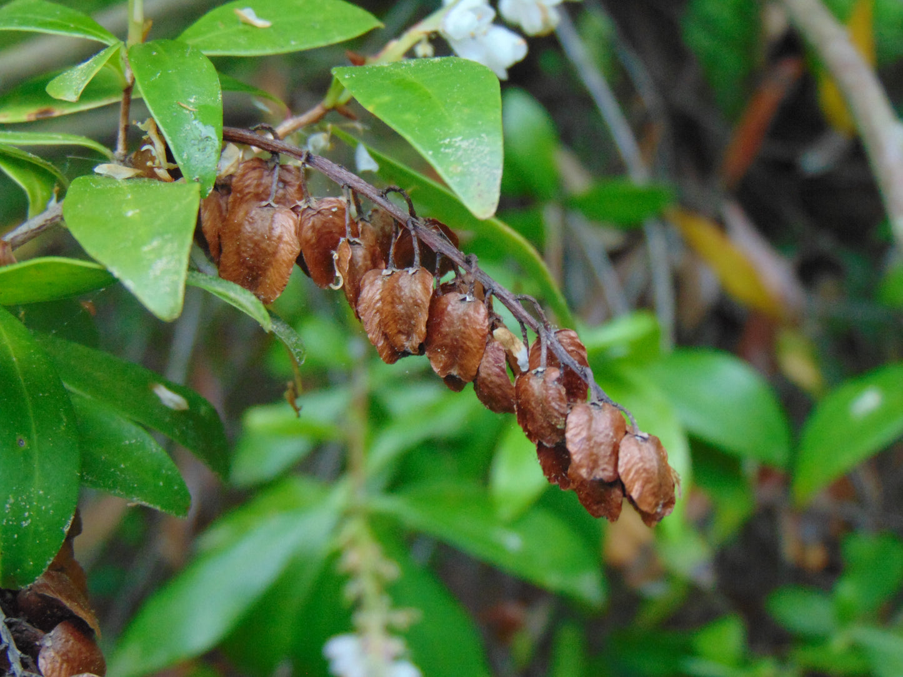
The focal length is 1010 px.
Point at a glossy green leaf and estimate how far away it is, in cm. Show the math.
Position in the image: (468, 223)
Opposite edges: (334, 129), (572, 318)
Size in the image = sqrt((572 - 334)^2 + (318 - 129)^2) = 304 px
Physical size ≈ 4.4 cm
Depth = focal length * physical size / size in the image = 1010 * 4.4 / 304 = 14.6 cm
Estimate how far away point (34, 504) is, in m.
0.121
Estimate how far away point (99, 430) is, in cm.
13.6
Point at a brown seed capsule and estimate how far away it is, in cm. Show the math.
Position in the image: (456, 336)
Opposite edges: (455, 391), (456, 291)
Size in the image = sqrt((456 - 455)^2 + (391 - 291)^2) = 100 px
Physical size ≈ 1.2 cm
Depth = focal length * physical size / size in the image = 1010 * 1.2 / 100 = 12.1 cm
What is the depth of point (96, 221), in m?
0.110
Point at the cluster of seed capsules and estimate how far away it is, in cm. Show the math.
Position in the image: (435, 328)
Opposite edges: (225, 180), (673, 494)
Size in the image = sqrt((673 - 225)^2 + (494 - 180)^2) = 547 px
Physical size ≈ 6.6 cm
Depth = focal length * physical size / size in the image = 1010 * 6.6 / 547 = 12.2 cm
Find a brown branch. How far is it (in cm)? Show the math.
Position in the image: (425, 239)
Opposite edges: (223, 127), (631, 416)
Size in the image = sqrt((631 - 223)^2 + (416 - 127)^2) = 500 px
Physical size ≈ 6.1 cm
Depth = focal length * physical size / size in the image = 1010 * 6.1 / 500 = 12.3 cm
